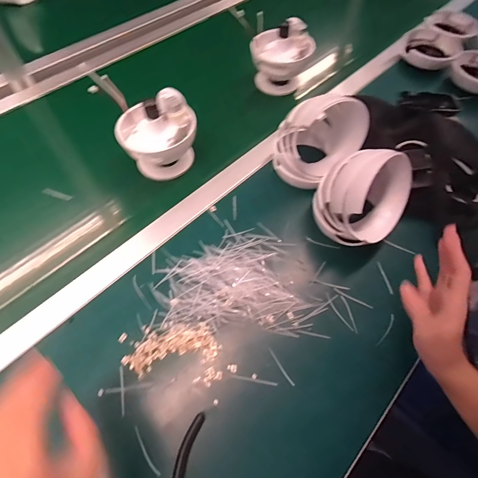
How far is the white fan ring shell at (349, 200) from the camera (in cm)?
40.0
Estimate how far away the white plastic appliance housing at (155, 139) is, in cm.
48.0
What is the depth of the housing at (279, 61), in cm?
59.0
